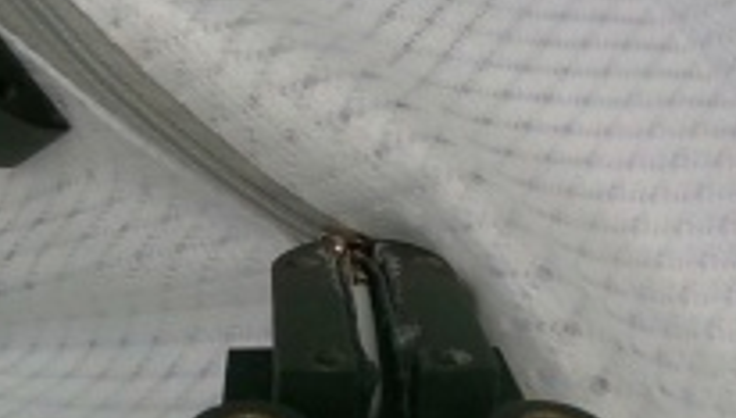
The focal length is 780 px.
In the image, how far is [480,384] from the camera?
0.248 feet

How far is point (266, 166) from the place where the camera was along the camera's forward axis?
0.338 ft

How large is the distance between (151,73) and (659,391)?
0.257ft

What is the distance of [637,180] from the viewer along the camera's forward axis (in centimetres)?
14.0

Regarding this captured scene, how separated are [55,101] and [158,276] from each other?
0.115 ft

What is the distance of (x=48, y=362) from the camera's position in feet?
0.439

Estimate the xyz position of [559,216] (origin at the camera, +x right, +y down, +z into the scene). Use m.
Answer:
(0.029, 0.001, 0.121)

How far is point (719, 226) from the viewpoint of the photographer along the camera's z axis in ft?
0.447

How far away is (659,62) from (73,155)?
108 millimetres

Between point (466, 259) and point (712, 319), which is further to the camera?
point (712, 319)

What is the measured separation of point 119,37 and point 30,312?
5.8 centimetres

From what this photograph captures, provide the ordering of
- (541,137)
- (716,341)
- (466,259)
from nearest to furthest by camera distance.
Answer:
(466,259) → (716,341) → (541,137)

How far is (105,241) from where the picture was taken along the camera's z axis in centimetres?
12.0

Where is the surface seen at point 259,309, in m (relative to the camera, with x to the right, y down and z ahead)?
(-0.017, 0.016, 0.121)

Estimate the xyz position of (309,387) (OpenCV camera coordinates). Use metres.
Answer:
(-0.006, 0.018, 0.075)

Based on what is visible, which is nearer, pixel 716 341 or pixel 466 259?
pixel 466 259

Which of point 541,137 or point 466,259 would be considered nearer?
point 466,259

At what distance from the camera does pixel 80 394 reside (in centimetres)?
12.8

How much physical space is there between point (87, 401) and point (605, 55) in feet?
0.371

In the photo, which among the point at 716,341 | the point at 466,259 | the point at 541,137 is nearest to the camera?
the point at 466,259

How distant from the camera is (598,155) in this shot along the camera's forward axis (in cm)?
14.1

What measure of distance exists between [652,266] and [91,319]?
0.306 ft

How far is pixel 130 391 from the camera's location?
0.409ft
